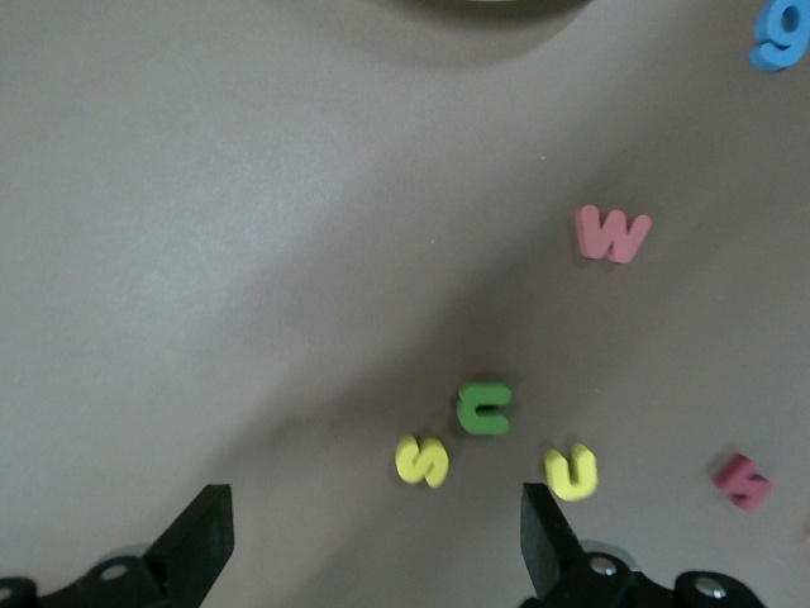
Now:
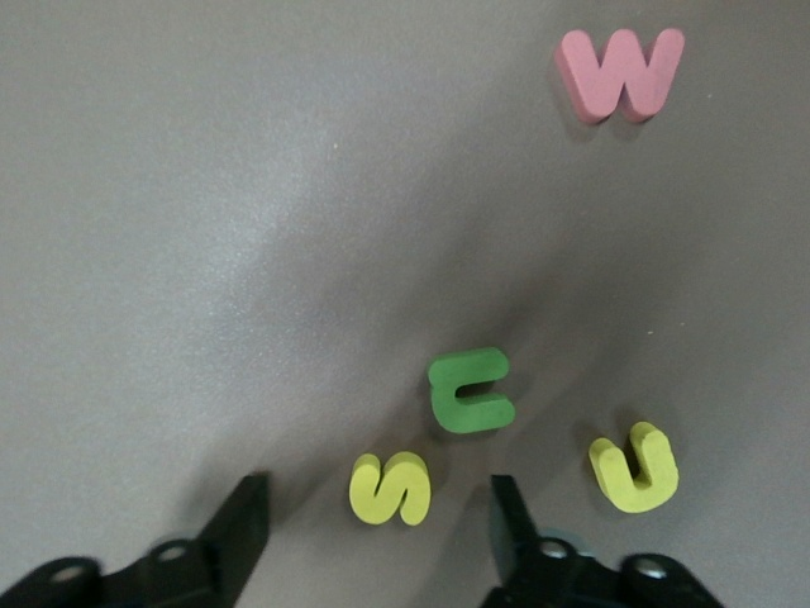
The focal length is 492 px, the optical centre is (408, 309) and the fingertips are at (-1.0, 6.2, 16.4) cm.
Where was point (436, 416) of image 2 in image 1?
[459, 420]
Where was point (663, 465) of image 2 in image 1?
[590, 473]
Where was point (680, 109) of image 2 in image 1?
[641, 260]
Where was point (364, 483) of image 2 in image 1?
[408, 455]
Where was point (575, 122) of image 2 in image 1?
[579, 255]
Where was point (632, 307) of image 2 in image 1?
[588, 373]
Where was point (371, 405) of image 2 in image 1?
[419, 406]
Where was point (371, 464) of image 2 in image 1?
[413, 443]
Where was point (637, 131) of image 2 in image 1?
[614, 267]
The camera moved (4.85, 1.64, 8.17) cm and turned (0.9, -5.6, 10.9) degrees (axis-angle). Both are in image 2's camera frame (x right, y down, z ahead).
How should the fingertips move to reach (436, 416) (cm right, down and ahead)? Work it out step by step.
Match in image 1: (459, 420)
Lens distortion: small
Corrected for the turn = (459, 420) rotated by (-0.9, 5.6, -10.9) degrees = (530, 414)
Shift in x = 530 - 436 = 94 px
Pixels from centre = 530 - 408 = 122 px
Depth = (focal length × move right - pixels from centre × move ahead) / shift = (492 × 4.85 - 122 × 8.17) / 94 = (2386.2 - 996.74) / 94 = 1389.46 / 94 = 14.8 cm
Right of the camera = (x - centre x) × depth / focal length = (436 - 408) × 14.8 / 492 = 0.8 cm
Down from the camera = (y - centre y) × depth / focal length = (416 - 309) × 14.8 / 492 = 3.2 cm
From the fingertips = (right, down, depth) - fingertips = (0.8, 3.2, 14.8) - (-1.0, 6.2, 16.4) = (1.8, -3.0, -1.6) cm
Between the fingers? no
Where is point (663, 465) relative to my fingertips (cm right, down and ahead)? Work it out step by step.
Match in image 1: (590, 473)
Lens distortion: small
Corrected for the turn = (590, 473) rotated by (-0.9, 5.6, -10.9) degrees = (678, 445)
Shift in y = 445 - 465 = -20 px
Pixels from centre = 445 - 309 = 136 px
Depth = (focal length × move down - pixels from centre × move ahead) / shift = (492 × 1.64 - 136 × 8.17) / (-20) = (806.88 - 1111.12) / (-20) = -304.24 / (-20) = 15.2 cm
Right of the camera = (x - centre x) × depth / focal length = (663 - 408) × 15.2 / 492 = 7.9 cm
Down from the camera = (y - centre y) × depth / focal length = (465 - 309) × 15.2 / 492 = 4.8 cm
From the fingertips = (right, down, depth) - fingertips = (7.9, 4.8, 15.2) - (-1.0, 6.2, 16.4) = (8.9, -1.4, -1.2) cm
Between the fingers? no
